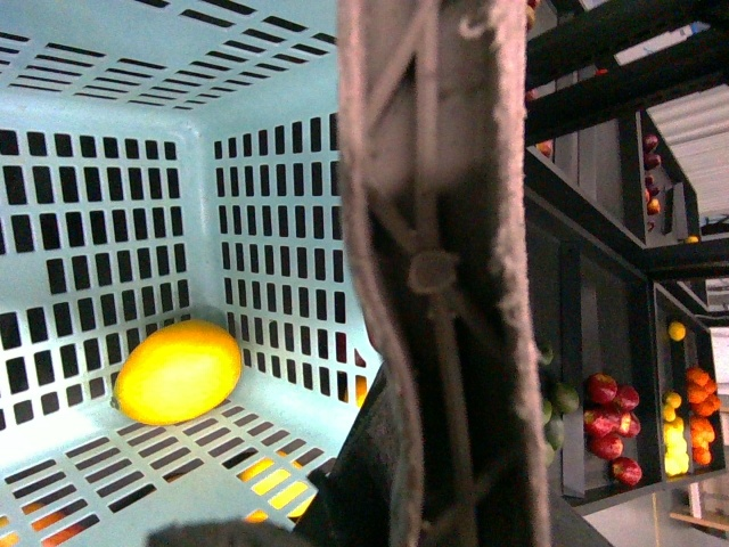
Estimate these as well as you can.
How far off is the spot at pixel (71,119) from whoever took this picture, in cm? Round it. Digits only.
27
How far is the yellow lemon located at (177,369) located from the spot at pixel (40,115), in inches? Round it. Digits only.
7
